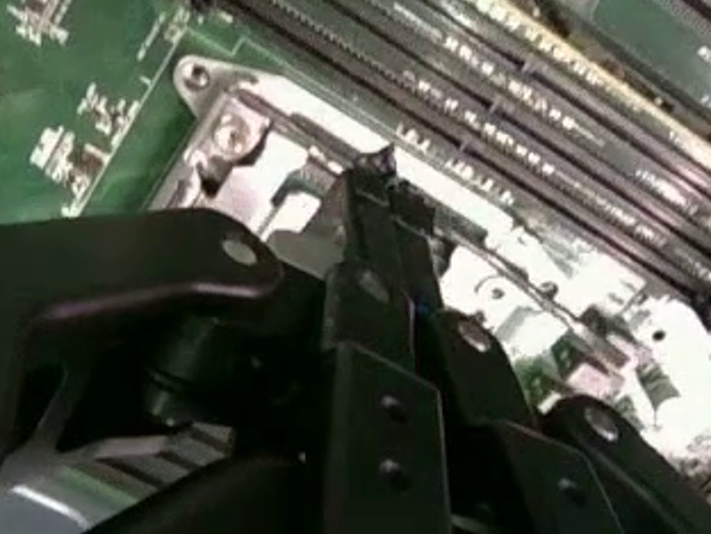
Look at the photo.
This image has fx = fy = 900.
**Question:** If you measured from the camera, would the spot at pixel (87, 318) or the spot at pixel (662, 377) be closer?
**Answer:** spot at pixel (87, 318)

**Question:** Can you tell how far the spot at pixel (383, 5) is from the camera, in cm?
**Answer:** 17.7

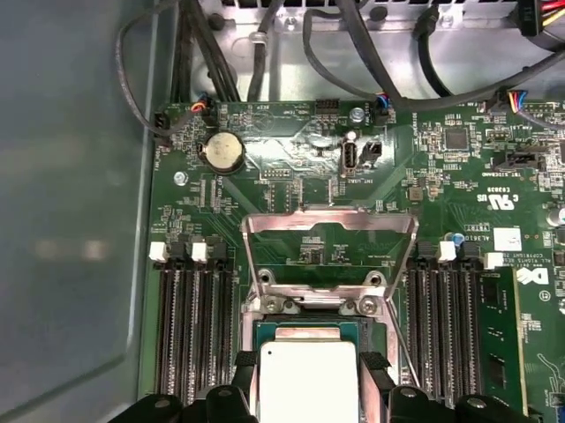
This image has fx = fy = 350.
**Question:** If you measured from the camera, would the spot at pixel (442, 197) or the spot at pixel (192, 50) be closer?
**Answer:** spot at pixel (442, 197)

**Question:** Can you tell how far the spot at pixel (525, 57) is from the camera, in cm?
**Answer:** 20.1

